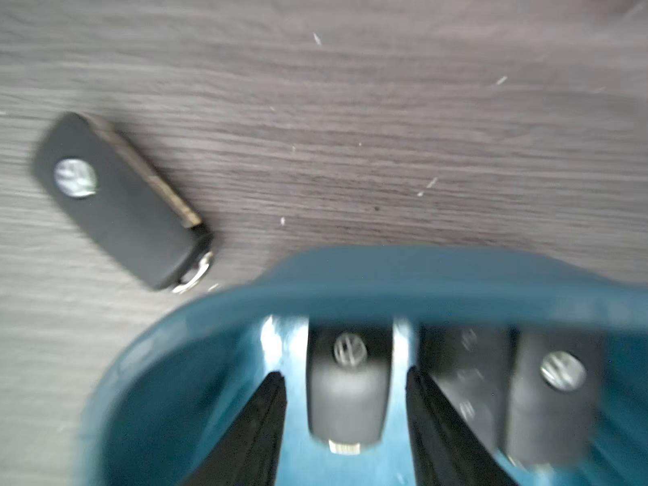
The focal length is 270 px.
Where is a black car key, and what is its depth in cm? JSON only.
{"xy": [112, 193], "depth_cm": 9.8}
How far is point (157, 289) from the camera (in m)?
0.107
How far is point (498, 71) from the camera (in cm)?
9.6
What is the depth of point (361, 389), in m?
0.095
